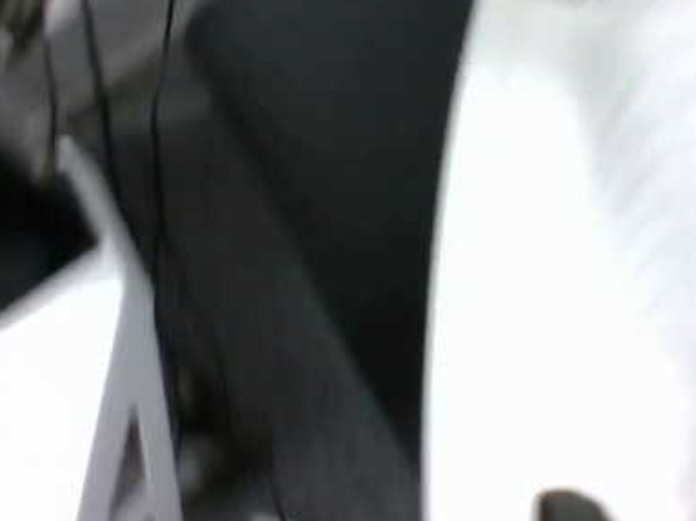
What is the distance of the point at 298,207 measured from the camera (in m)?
0.551

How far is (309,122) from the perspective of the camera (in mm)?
563

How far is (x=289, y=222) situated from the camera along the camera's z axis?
0.551 meters

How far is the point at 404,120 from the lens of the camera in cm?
53.4

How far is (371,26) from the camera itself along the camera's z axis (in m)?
0.564

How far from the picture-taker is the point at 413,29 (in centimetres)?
55.0

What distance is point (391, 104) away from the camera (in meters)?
0.541

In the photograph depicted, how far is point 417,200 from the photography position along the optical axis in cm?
51.7
